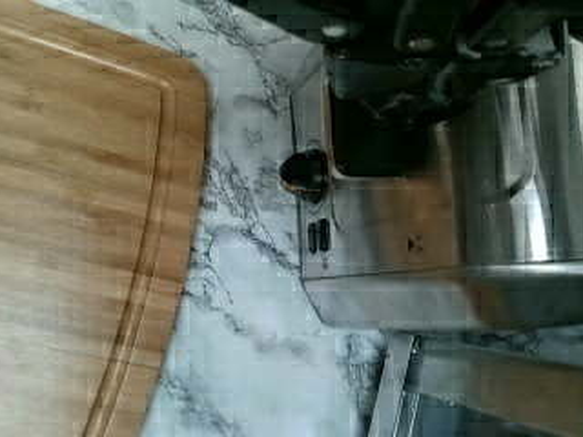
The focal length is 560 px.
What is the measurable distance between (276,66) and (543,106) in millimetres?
206

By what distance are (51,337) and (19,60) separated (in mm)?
141

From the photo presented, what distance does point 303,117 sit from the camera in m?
0.305

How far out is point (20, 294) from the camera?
0.902 feet

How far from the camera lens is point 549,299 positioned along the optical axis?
0.599 ft

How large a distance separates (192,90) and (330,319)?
5.81 inches

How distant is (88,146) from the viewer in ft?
0.963

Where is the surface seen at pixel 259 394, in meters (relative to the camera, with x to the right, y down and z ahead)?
(-0.018, 0.100, 0.322)

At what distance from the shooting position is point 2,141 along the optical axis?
281 mm

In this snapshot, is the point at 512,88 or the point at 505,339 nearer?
the point at 512,88

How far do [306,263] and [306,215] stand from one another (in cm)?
2.6

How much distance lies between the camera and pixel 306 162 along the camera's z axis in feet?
0.933

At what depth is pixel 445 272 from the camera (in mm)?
191

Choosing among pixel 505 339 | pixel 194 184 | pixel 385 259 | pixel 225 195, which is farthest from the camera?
pixel 505 339

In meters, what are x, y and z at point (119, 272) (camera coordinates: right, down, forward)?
(-0.089, 0.028, 0.290)

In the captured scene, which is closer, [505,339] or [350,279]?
[350,279]

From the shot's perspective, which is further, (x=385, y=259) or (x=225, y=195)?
(x=225, y=195)

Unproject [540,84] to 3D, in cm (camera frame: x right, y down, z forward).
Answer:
(7.8, -4.2, 17.6)

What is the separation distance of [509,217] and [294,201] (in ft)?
0.589

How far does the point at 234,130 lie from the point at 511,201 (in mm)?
197

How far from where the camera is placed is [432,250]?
19.6 centimetres

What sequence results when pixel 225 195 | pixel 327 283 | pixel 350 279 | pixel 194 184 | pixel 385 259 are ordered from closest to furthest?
pixel 385 259, pixel 350 279, pixel 327 283, pixel 194 184, pixel 225 195

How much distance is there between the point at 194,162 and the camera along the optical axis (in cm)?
30.9
